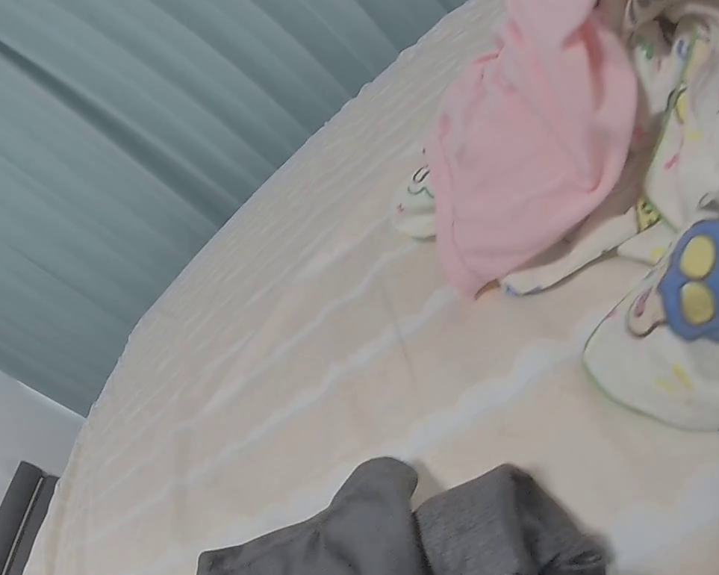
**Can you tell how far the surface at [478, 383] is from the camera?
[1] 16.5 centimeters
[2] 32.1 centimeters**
1

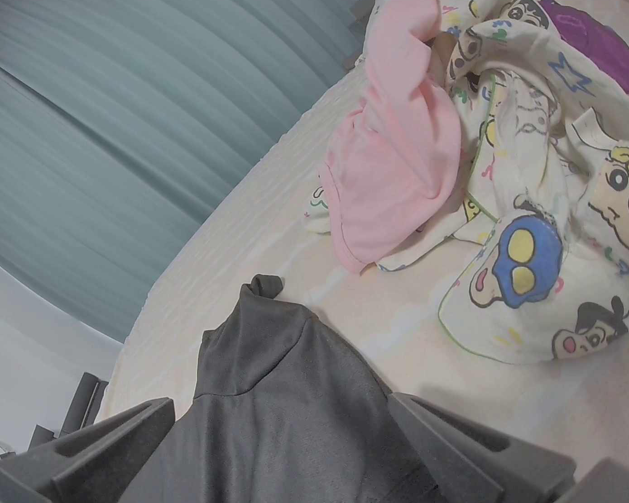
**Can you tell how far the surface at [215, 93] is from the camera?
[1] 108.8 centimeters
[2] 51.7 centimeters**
1

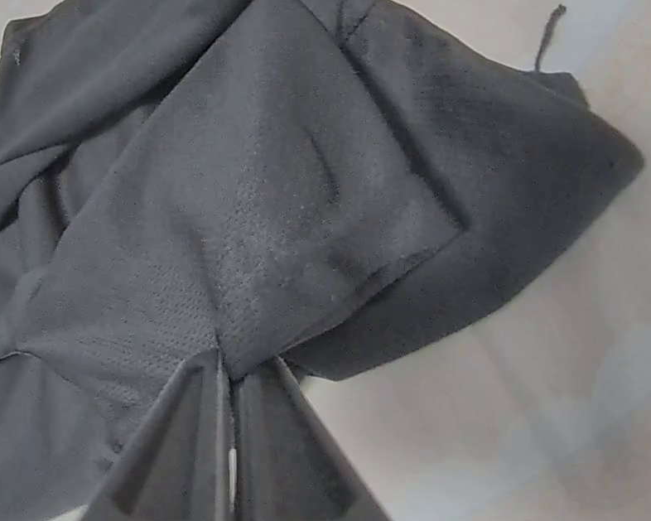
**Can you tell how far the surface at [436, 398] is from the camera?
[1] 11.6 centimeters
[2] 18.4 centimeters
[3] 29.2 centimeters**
1

